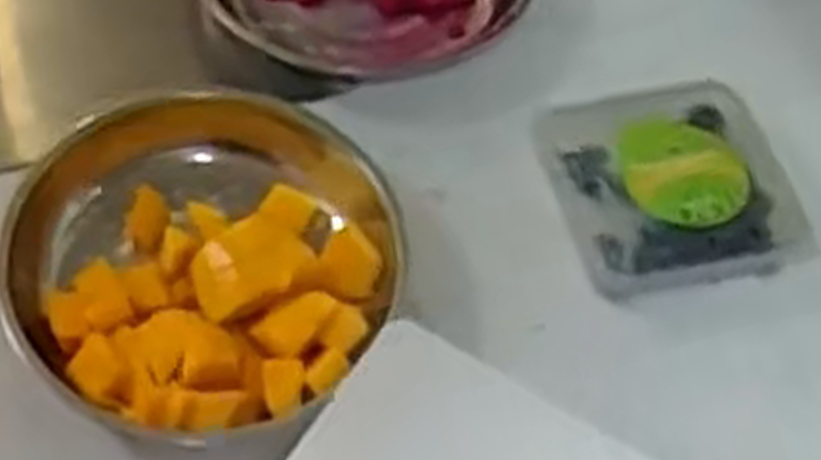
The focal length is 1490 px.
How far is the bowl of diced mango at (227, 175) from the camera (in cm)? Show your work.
Edges: (0, 267), (407, 267)
Physical size ≈ 19.6 cm
Size in pixels = 407 - 0 = 407 px
Depth = focal length · physical size / size in pixels = 1490 · 19.6 / 407 = 71.8 cm
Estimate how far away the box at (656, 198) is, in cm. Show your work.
Edges: (562, 216), (784, 171)
Physical size ≈ 10.9 cm
Size in pixels = √((784 - 562)² + (216 - 171)²) = 227 px
Depth = focal length · physical size / size in pixels = 1490 · 10.9 / 227 = 71.5 cm
